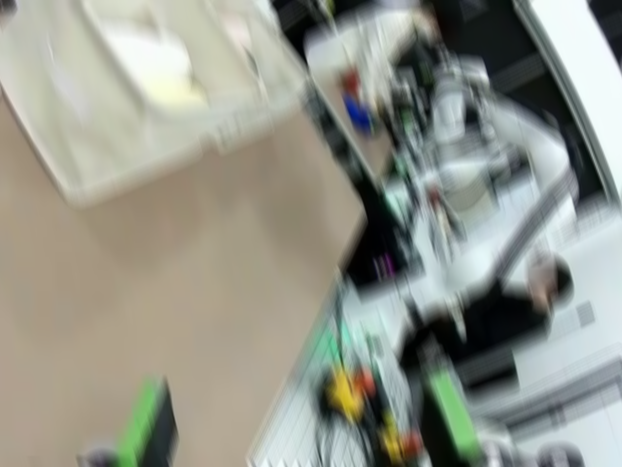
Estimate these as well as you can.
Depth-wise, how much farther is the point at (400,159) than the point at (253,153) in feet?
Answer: 6.6
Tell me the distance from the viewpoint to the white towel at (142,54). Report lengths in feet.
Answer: 1.6
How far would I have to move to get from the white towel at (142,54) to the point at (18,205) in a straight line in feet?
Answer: 0.8
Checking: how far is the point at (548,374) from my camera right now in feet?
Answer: 10.1
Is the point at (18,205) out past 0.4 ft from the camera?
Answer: Yes
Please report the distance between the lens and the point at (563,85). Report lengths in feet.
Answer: 13.7
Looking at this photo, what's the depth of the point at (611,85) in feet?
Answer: 12.8
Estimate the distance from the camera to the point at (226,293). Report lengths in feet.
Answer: 1.7
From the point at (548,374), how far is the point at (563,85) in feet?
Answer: 10.0
